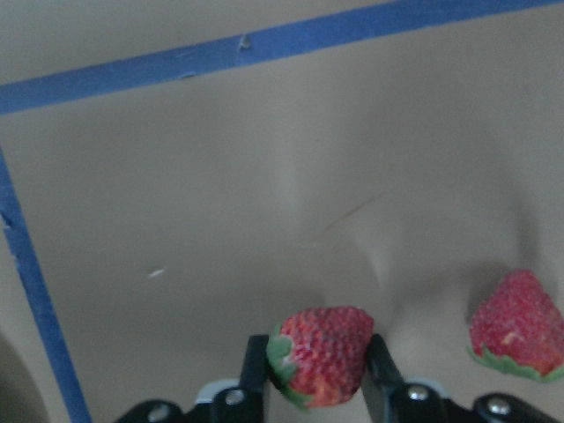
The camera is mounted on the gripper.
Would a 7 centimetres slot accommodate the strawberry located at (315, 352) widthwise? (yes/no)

Yes

